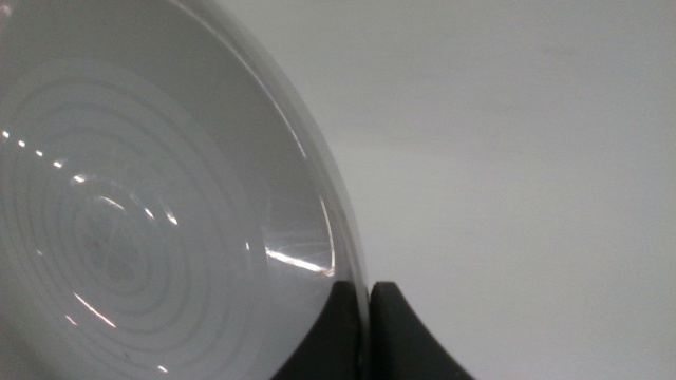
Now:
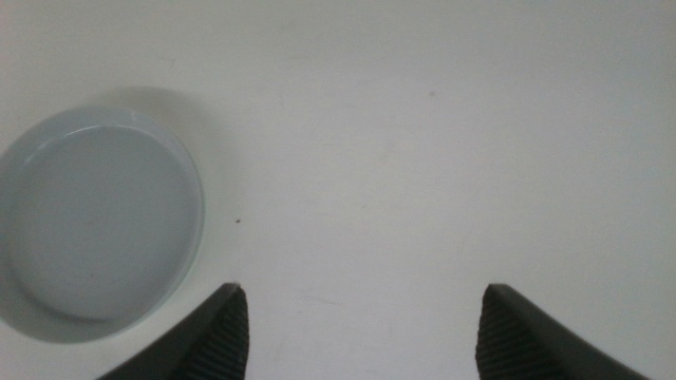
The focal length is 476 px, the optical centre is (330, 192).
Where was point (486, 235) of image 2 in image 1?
[651, 263]
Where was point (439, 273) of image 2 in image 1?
[575, 317]
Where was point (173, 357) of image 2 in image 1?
on the gripper
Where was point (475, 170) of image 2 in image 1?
[639, 158]
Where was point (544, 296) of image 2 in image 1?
out of view
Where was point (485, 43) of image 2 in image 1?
out of view
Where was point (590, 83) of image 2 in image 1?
out of view
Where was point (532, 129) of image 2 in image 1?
out of view
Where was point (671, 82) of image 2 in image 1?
out of view
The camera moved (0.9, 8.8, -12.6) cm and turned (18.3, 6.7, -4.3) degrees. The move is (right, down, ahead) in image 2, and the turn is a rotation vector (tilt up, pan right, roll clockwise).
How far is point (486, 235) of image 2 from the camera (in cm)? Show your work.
Match in image 1: (651, 263)
Lens distortion: small
With the camera's turn undone = (651, 263) rotated by (-18.3, -6.7, 4.3) degrees = (593, 445)
Parallax in y = 445 - 235 = 210 px
Pixels from centre = 445 - 192 = 253 px
Depth = (focal length × move down - pixels from centre × move ahead) / parallax = (476 × 8.8 - 253 × (-12.6)) / 210 = (4188.8 - (-3187.8)) / 210 = 7376.6 / 210 = 35.1 cm
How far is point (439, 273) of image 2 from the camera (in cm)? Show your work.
Match in image 1: (575, 317)
Lens distortion: small
With the camera's turn undone = (575, 317) rotated by (-18.3, -6.7, 4.3) degrees = (522, 507)
Parallax in y = 507 - 273 = 234 px
Pixels from centre = 507 - 192 = 315 px
Depth = (focal length × move down - pixels from centre × move ahead) / parallax = (476 × 8.8 - 315 × (-12.6)) / 234 = (4188.8 - (-3969)) / 234 = 8157.8 / 234 = 34.9 cm
